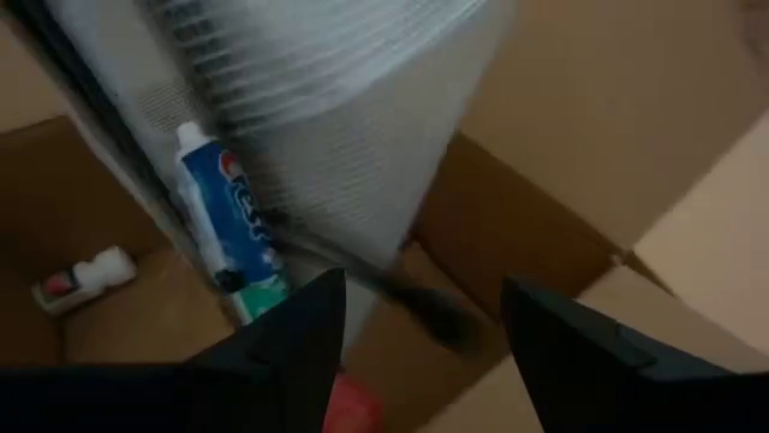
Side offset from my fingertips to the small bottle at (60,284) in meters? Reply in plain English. The horizontal offset in the image from the tool tip to the small bottle at (60,284) is 0.315 m to the left.
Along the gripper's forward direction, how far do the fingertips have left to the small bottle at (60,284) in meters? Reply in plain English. In the gripper's forward direction, the gap from the tips to the small bottle at (60,284) measures 0.219 m.
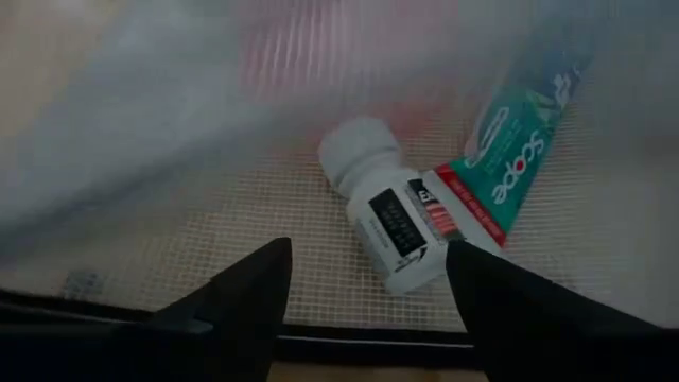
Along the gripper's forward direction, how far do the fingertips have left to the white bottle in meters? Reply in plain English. In the gripper's forward direction, the gap from the tips to the white bottle measures 0.050 m.
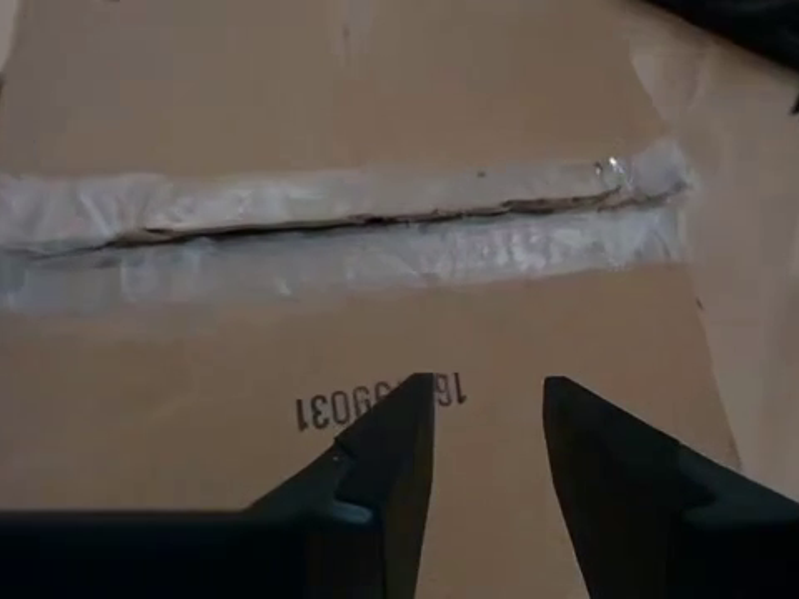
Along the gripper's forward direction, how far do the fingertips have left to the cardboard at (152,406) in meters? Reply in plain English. In the gripper's forward direction, the gap from the tips to the cardboard at (152,406) measures 0.076 m.
